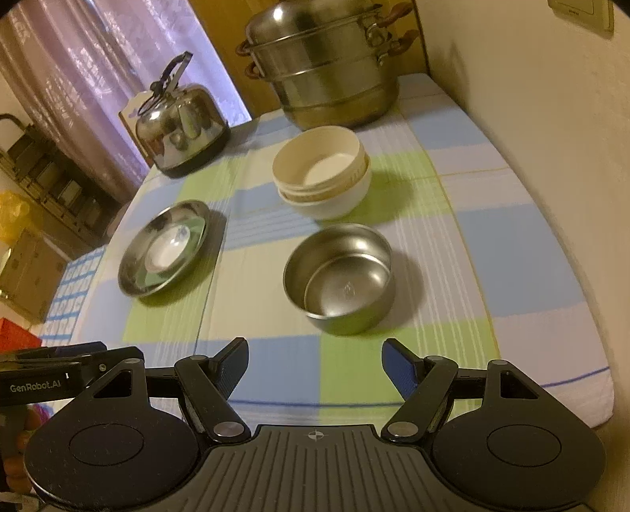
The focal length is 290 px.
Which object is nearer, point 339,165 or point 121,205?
point 339,165

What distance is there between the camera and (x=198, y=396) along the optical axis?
0.068 meters

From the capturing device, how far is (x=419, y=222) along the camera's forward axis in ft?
1.154

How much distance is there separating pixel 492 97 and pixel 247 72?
514 mm

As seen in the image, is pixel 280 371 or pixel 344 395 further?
pixel 280 371

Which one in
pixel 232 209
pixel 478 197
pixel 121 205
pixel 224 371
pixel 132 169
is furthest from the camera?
pixel 121 205

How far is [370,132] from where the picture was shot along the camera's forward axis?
518 mm

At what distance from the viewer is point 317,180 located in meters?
0.414

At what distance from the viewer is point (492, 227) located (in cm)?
31.0

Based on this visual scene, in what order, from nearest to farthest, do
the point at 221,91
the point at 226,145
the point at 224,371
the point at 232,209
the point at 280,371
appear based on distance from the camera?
1. the point at 224,371
2. the point at 280,371
3. the point at 232,209
4. the point at 226,145
5. the point at 221,91

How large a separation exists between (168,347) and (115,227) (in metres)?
2.088

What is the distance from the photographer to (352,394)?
0.831 ft

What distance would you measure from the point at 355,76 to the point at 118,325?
0.601 metres

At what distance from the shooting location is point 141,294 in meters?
0.409

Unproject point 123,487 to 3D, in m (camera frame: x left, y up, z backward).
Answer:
(0.034, -0.040, -0.031)

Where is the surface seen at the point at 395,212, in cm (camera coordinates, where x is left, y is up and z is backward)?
(-10.5, 5.8, -37.6)

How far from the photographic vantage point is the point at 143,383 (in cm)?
6.8

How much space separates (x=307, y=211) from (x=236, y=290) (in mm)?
142

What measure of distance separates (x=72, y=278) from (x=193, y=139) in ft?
4.217

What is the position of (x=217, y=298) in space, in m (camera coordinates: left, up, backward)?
(0.134, -0.057, -0.390)

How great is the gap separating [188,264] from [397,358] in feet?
1.241

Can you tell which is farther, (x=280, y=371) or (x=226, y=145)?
(x=226, y=145)

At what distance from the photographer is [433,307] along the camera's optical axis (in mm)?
279
